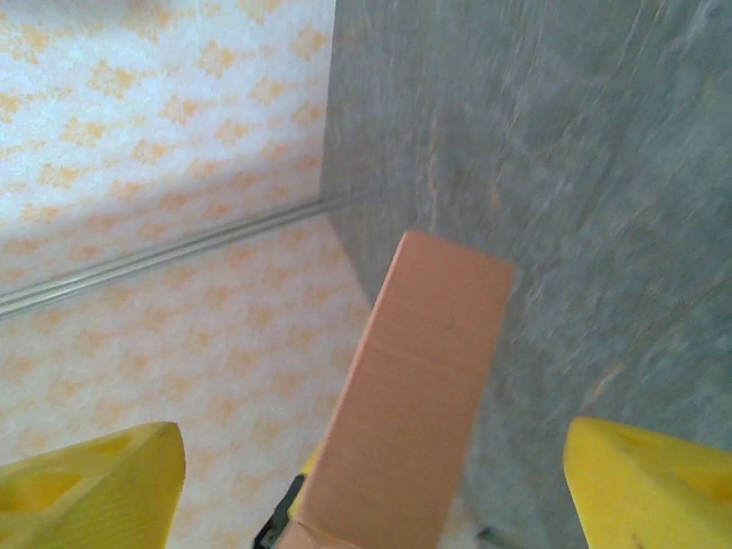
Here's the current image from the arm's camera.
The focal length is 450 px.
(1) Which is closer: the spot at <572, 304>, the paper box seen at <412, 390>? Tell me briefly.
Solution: Should be the paper box seen at <412, 390>.
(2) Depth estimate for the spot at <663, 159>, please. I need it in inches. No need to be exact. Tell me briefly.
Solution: Approximately 9 in.
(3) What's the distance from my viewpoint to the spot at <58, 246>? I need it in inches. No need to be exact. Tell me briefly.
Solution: Maybe 30 in.
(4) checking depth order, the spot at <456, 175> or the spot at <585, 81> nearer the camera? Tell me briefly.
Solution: The spot at <585, 81>, it seems.
